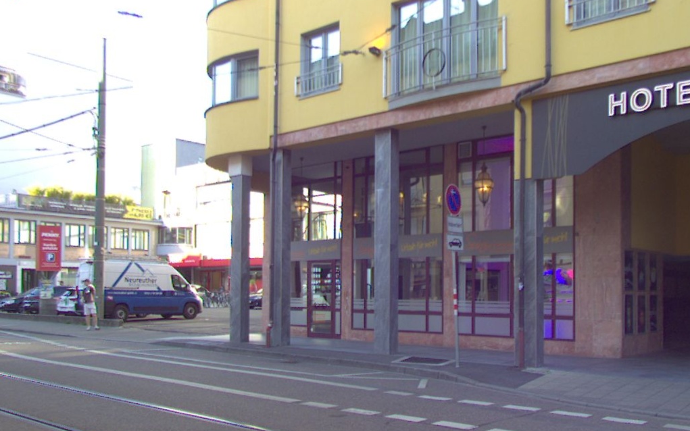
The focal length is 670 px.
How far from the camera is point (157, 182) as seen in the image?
58535 mm

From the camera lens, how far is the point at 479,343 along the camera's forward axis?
16164 mm

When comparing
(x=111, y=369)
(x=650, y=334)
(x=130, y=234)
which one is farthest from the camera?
(x=130, y=234)

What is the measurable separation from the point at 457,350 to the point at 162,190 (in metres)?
45.5

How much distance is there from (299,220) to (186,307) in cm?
1332

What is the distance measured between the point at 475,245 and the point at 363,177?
4051 mm

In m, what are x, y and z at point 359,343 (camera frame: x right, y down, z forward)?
(0.39, 3.31, 17.78)

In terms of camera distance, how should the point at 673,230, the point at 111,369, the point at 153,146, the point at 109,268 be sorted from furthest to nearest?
the point at 153,146
the point at 109,268
the point at 673,230
the point at 111,369

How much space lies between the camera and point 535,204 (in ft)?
41.3

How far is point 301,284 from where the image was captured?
22392 mm

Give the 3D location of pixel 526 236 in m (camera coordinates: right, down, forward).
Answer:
(3.43, 0.39, 12.61)

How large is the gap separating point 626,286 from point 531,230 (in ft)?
10.5

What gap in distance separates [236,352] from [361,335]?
3.67 meters

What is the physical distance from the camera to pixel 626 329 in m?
14.0

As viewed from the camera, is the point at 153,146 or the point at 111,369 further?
the point at 153,146

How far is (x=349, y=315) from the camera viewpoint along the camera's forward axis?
19.1 metres

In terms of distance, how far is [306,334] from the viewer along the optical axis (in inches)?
794

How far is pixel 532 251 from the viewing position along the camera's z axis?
41.1ft

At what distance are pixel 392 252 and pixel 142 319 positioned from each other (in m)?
19.8

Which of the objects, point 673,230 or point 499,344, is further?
point 673,230

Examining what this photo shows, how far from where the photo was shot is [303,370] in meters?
12.8

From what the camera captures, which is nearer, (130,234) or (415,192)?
(415,192)

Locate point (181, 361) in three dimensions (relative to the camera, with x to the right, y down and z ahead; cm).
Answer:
(-352, 306, 1445)
